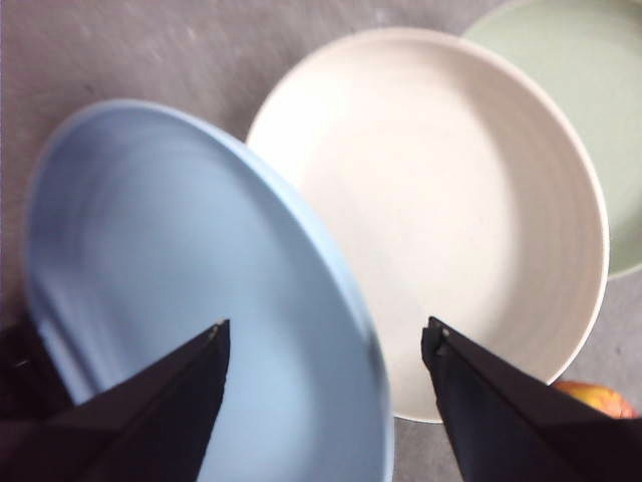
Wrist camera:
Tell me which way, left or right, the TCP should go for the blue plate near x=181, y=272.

left

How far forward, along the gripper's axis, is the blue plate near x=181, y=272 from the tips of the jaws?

0.075 m

